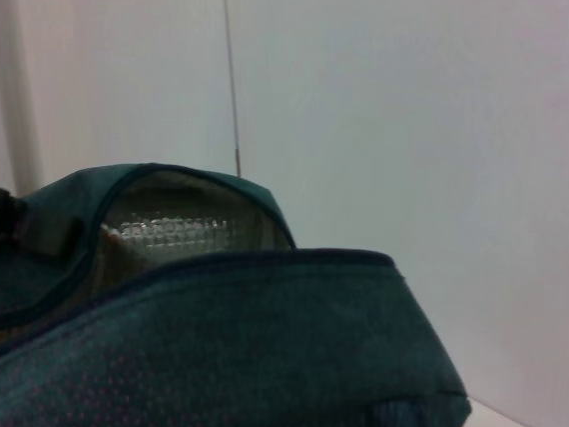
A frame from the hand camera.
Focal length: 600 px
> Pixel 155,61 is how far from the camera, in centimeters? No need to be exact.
70 cm
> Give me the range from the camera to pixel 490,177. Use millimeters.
386 mm
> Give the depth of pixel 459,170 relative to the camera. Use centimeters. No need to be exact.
40 cm
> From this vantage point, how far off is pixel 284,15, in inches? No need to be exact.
20 in
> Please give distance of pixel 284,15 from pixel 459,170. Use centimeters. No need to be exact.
20 cm
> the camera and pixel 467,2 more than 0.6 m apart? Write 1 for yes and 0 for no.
0
